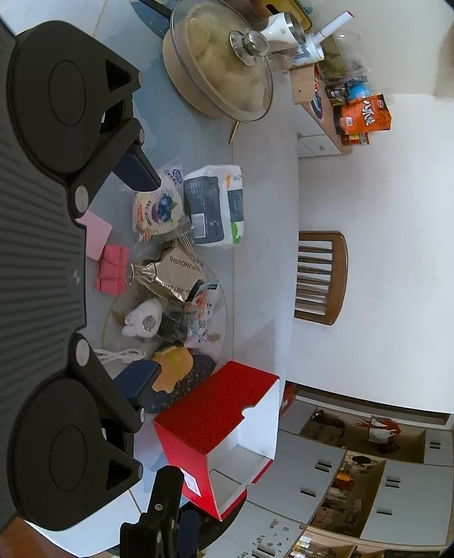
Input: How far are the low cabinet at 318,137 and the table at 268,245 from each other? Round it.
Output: 27 inches
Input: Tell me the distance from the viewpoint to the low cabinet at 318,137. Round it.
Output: 36 inches
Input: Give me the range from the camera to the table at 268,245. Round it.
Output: 23 inches
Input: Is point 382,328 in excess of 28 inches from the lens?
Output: yes
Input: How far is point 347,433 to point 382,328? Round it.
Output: 87 inches
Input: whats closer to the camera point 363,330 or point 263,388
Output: point 263,388
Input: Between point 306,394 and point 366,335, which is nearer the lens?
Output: point 366,335
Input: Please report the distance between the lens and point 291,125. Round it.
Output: 25 inches
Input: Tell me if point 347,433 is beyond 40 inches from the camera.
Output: yes
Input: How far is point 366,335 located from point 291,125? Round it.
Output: 42 inches
